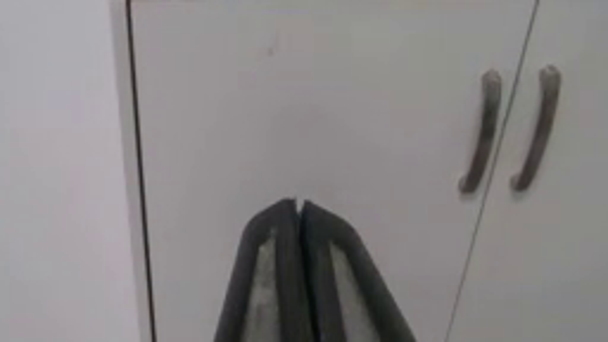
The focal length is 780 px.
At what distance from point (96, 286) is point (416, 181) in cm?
53.1

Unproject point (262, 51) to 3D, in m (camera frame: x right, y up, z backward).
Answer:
(-0.027, 0.073, -0.495)

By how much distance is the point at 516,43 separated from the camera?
525 millimetres

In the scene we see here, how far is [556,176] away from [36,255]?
609mm

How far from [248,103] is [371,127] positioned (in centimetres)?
8.7

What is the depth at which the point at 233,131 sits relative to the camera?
0.523 metres

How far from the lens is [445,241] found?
2.017ft

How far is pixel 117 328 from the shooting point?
1.003 m

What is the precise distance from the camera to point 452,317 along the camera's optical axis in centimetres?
66.7

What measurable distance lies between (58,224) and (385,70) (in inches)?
20.59

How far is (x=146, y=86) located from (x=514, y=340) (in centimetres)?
39.9

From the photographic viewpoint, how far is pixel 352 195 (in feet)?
1.879

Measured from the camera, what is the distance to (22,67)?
30.91 inches

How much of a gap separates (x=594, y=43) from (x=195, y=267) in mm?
312

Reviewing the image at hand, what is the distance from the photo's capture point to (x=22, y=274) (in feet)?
3.053

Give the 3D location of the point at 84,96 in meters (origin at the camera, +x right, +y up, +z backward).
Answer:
(-0.230, 0.077, -0.812)

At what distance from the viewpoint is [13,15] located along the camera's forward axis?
0.755 metres

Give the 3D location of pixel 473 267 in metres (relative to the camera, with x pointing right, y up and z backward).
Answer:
(0.134, -0.078, -0.634)
